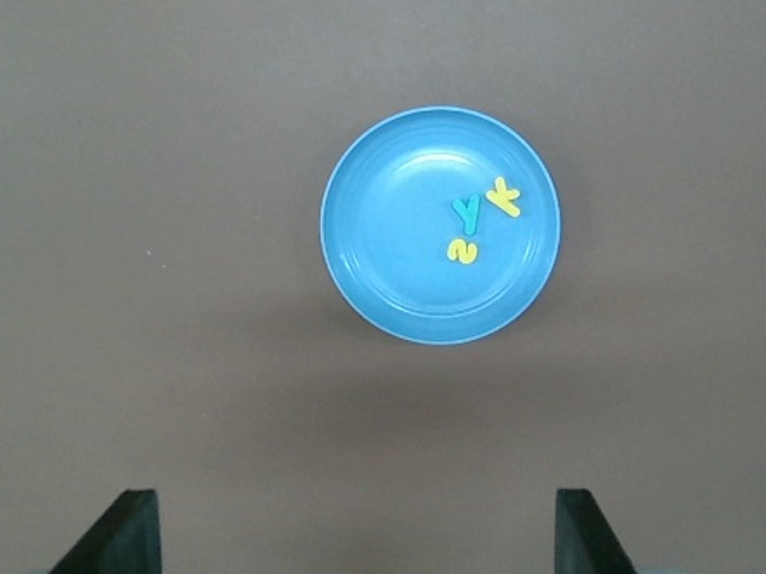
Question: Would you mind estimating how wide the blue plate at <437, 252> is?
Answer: ~196mm

